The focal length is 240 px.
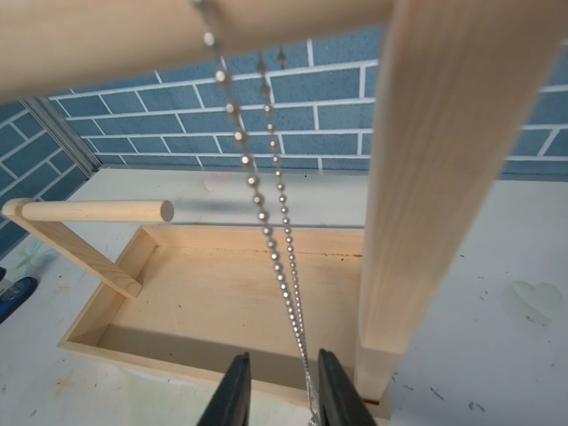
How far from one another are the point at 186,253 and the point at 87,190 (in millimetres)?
325

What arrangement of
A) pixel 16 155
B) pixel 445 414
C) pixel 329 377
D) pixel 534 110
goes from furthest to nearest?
pixel 16 155 > pixel 534 110 > pixel 445 414 > pixel 329 377

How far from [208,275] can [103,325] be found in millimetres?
127

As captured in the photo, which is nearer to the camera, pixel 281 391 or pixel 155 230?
pixel 281 391

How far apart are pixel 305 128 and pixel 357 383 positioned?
12.76 inches

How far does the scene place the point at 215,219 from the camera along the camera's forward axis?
0.370 meters

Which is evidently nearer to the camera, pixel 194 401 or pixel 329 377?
pixel 329 377

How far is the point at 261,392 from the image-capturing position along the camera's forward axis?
0.620 feet

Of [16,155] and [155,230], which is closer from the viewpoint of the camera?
[155,230]

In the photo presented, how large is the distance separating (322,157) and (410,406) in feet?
1.052

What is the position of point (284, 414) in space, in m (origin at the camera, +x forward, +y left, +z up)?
(0.196, 0.000, -0.155)

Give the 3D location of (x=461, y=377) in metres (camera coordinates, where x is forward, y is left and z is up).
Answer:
(0.195, -0.142, -0.123)

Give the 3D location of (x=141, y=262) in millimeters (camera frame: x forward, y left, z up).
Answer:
(326, 194, -63)

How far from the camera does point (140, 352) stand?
252mm

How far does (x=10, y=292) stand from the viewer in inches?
12.73

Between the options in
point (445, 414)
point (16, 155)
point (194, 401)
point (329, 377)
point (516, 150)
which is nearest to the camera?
point (329, 377)

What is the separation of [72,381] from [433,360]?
1.164ft

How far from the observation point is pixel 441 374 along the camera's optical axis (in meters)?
0.199

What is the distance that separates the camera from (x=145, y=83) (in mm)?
413

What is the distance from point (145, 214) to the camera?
0.167m

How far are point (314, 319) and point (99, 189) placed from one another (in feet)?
1.614

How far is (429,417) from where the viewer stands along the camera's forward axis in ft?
0.597

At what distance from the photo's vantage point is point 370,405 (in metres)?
0.172
